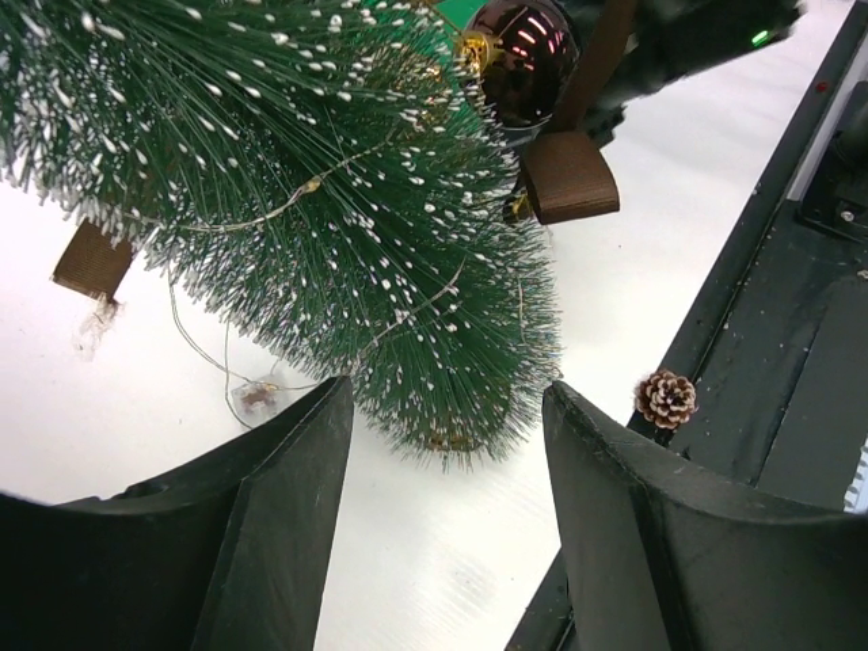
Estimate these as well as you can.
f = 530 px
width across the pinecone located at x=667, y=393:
39 millimeters
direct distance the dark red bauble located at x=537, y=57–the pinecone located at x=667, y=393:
290 millimeters
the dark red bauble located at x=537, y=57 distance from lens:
150 millimeters
